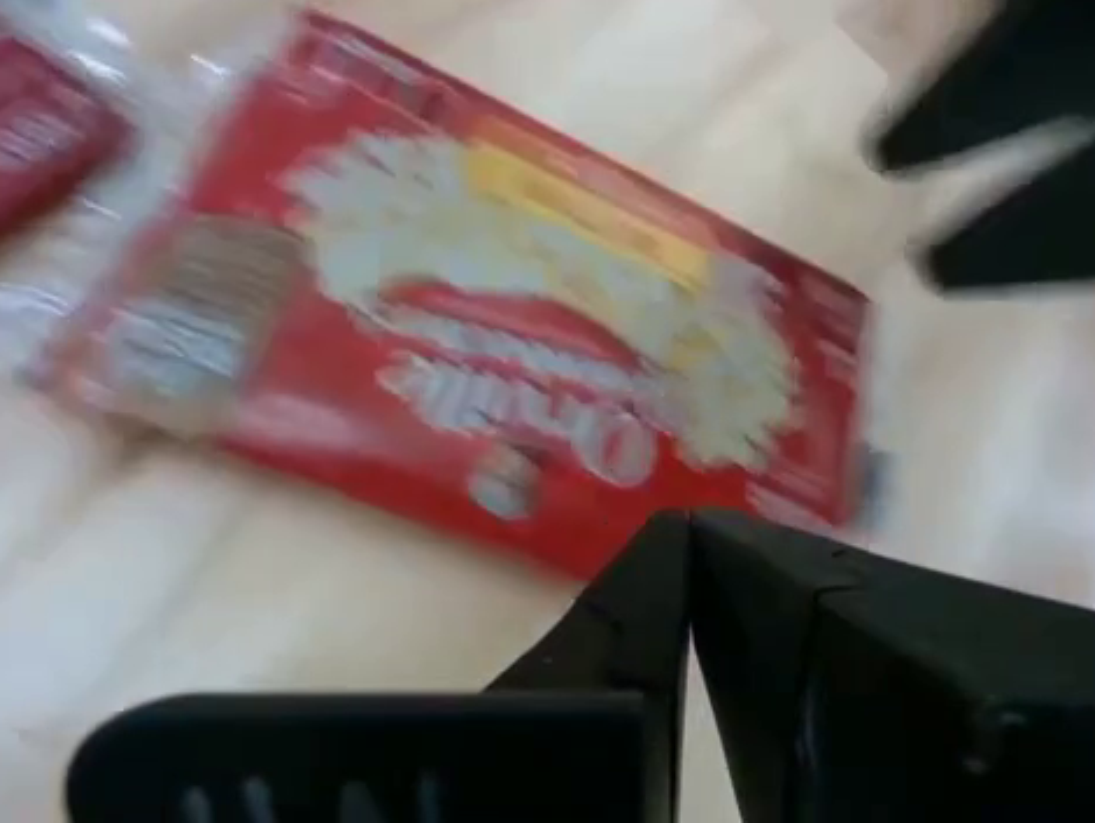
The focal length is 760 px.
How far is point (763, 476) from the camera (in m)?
0.178
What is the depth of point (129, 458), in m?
0.142
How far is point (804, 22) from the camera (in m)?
0.284
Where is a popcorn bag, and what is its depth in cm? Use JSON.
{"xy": [418, 308], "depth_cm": 16.3}
